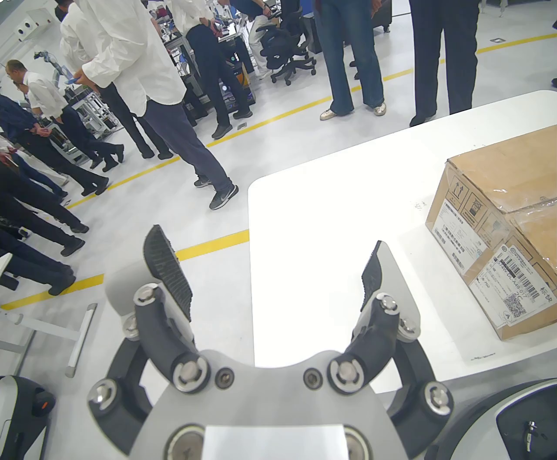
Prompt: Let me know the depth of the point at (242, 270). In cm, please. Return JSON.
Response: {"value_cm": 110.3}

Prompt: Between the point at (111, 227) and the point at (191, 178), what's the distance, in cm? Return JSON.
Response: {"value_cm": 77.9}

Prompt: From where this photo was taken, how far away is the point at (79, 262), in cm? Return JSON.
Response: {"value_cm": 154.8}

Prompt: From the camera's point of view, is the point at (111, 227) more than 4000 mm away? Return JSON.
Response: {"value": false}

